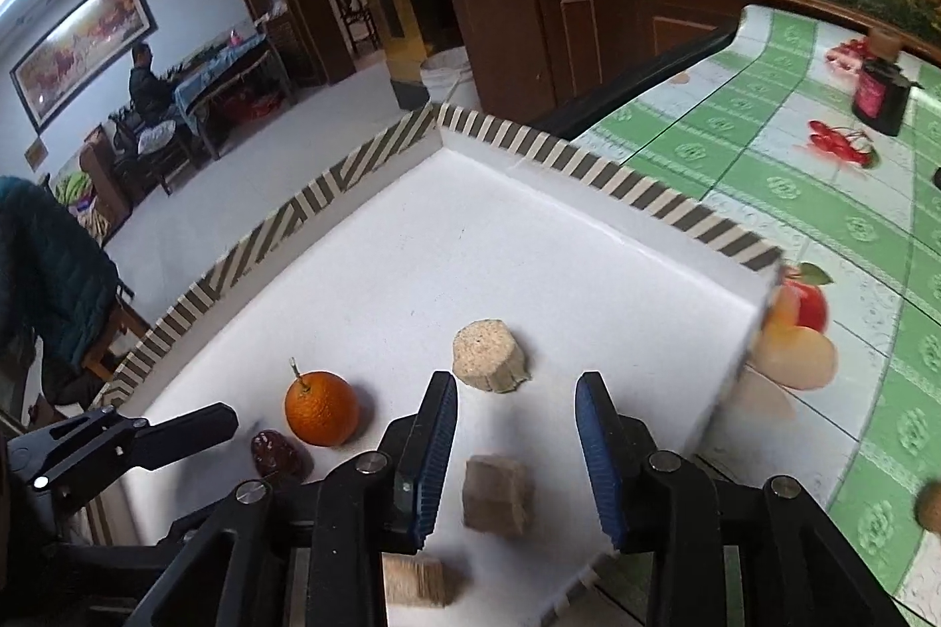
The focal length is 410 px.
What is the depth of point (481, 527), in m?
0.115
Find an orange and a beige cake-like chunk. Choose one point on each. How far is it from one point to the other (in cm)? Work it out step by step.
Orange: pixel (319, 401), depth ≈ 14.0 cm
Beige cake-like chunk: pixel (489, 359), depth ≈ 15.2 cm
Offset across the image ≈ 6.7 cm
Depth offset = 15.2 - 14.0 = 1.2 cm
Straight-line distance = √(offset across the image² + depth offset²) = √(6.7² + 1.2²) = 6.8 cm
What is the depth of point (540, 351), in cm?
17.1
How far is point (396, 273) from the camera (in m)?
0.210
